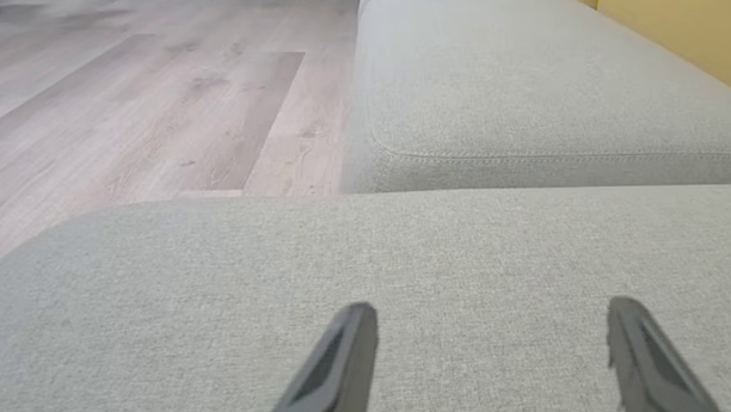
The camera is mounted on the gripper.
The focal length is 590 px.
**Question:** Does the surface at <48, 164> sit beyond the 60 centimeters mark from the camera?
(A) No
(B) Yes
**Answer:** B

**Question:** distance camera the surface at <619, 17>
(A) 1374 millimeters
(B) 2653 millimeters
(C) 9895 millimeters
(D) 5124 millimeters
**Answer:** A

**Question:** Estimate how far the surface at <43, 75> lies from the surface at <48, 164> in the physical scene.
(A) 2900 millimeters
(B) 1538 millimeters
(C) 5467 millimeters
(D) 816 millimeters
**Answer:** D

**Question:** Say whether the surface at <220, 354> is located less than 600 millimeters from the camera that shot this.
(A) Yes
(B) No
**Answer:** A

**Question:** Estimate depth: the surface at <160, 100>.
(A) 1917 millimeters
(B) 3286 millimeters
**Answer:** A

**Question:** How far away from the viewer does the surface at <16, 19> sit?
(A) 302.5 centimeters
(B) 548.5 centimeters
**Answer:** A

